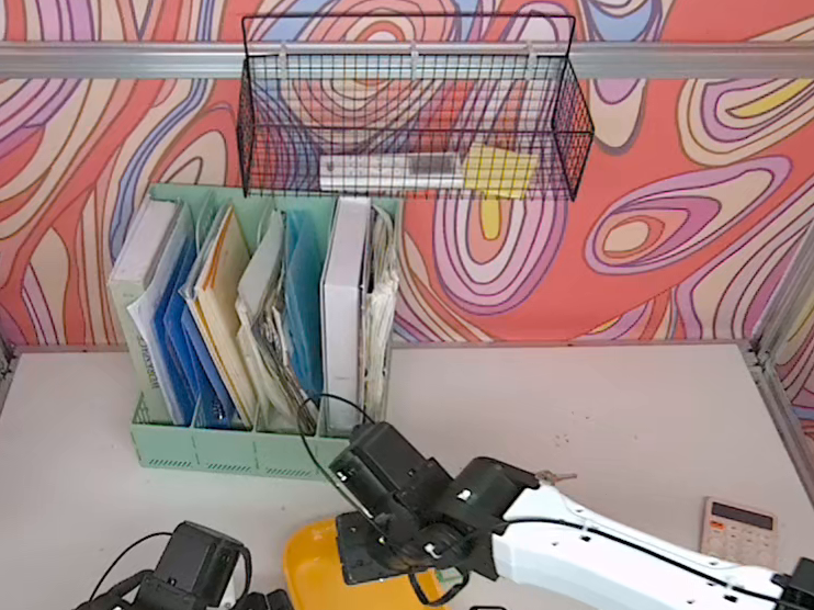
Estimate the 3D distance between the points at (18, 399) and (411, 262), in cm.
61.5
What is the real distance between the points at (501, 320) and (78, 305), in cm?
64.1
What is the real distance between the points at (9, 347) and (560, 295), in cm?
84.9
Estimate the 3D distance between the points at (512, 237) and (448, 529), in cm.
65.8
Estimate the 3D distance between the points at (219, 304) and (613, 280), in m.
0.586
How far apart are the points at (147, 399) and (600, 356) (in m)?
0.697
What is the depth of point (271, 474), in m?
1.073
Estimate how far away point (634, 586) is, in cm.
51.6
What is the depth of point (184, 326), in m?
0.949
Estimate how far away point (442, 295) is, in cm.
120.2
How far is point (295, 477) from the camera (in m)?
1.068
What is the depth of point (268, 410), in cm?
106.4
